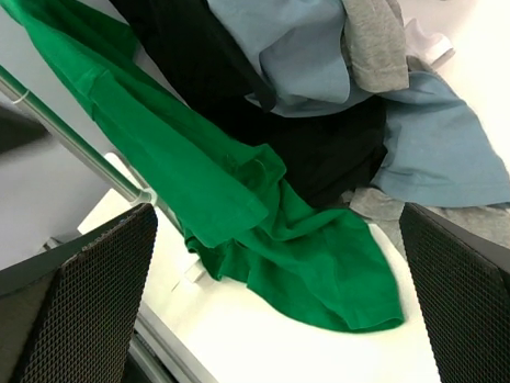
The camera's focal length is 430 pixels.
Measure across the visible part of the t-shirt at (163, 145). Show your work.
Physical span ≈ 37.9 cm
Opposite edges: (29, 34), (384, 328)
Span in the image = √((384 − 29)² + (328 − 34)²) = 461 px
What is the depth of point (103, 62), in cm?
29.7
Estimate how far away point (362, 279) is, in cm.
42.2
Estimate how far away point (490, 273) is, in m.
0.087
